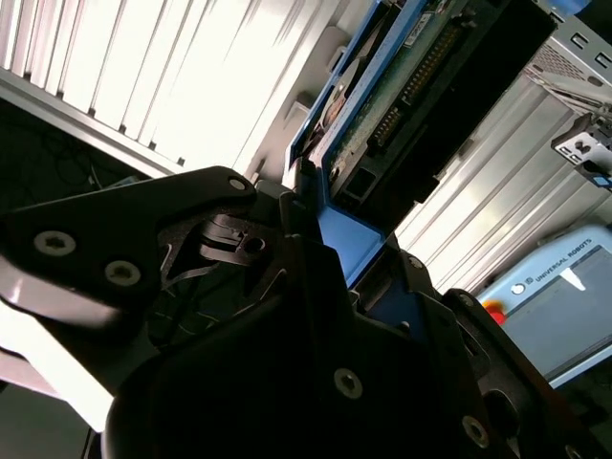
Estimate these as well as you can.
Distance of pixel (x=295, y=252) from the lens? 3.7 inches
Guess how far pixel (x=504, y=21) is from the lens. 4.1 inches
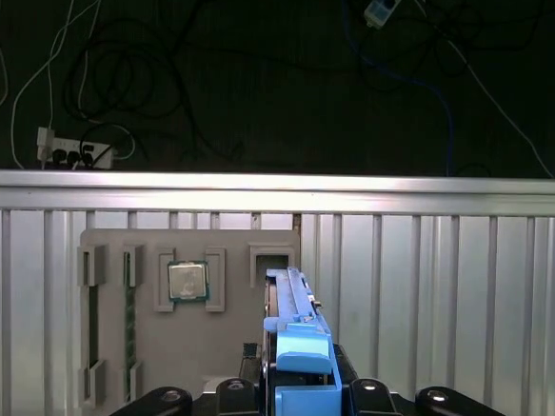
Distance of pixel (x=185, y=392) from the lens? 4.1 inches
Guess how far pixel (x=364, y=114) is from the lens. 48.2 inches
